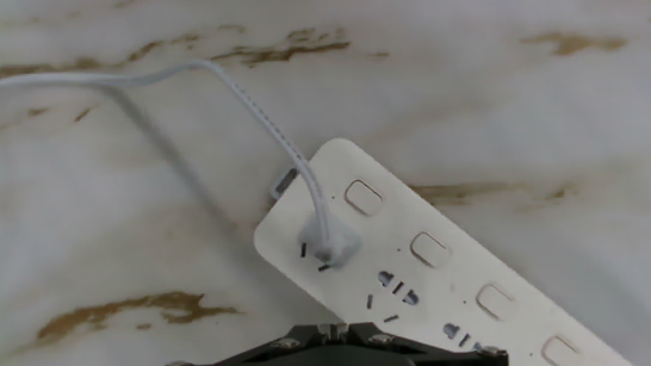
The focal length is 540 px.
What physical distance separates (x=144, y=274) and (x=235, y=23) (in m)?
0.146

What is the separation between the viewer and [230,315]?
29.9 centimetres

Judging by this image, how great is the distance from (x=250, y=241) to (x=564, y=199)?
0.174 meters

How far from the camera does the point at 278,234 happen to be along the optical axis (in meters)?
0.290

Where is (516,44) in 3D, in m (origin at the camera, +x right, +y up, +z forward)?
(0.104, 0.075, 0.293)

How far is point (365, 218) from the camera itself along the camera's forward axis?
0.943 ft

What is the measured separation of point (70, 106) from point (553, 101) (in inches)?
10.34

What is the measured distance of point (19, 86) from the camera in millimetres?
297

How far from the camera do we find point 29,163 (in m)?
0.298

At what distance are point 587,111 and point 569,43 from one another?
3.8 centimetres

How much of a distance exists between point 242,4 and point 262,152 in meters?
0.080

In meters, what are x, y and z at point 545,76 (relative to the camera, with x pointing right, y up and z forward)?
(0.120, 0.058, 0.293)

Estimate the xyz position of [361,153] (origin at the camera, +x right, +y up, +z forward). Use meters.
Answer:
(0.020, 0.016, 0.290)

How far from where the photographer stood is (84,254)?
0.299 meters

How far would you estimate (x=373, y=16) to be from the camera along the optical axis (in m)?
0.294

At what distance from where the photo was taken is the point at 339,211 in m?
0.287

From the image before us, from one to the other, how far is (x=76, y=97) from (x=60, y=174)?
0.043 metres

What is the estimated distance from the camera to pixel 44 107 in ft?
0.975
